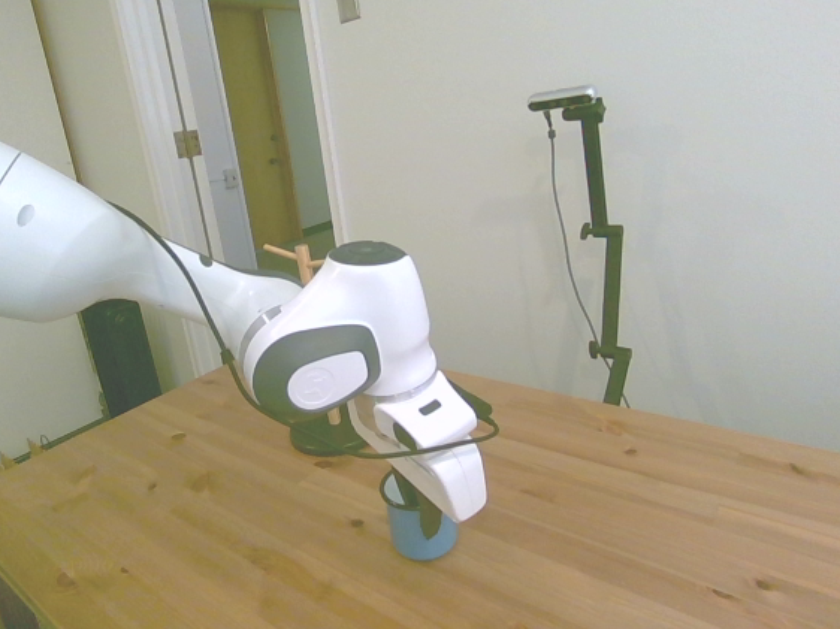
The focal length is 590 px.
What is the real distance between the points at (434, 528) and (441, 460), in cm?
16.1
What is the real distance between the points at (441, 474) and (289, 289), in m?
0.217
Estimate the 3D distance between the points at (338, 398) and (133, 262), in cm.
20.1
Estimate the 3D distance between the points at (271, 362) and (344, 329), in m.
0.065
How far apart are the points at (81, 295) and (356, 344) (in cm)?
20.7
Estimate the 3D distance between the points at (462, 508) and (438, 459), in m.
0.052
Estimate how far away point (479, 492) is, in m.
0.534
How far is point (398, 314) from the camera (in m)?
0.507
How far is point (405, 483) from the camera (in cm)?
63.5
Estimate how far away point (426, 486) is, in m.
0.567
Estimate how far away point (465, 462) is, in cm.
52.4
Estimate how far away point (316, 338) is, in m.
0.477
